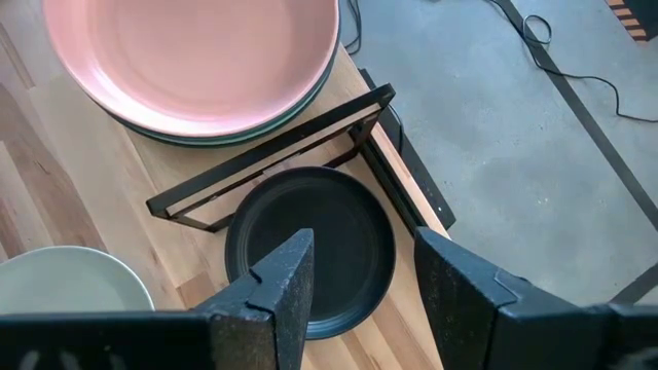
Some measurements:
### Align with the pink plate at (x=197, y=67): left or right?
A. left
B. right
A. left

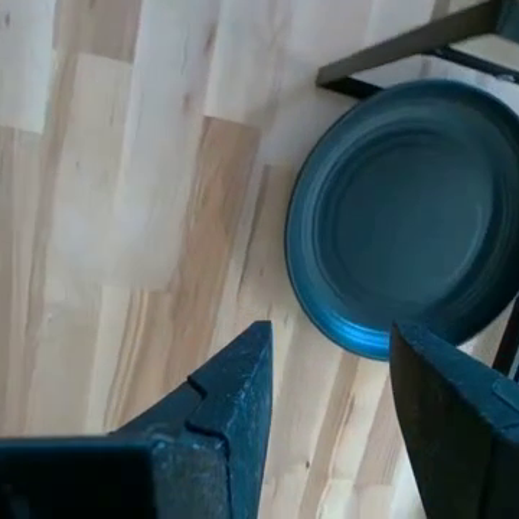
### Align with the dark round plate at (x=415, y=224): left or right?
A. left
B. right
B. right

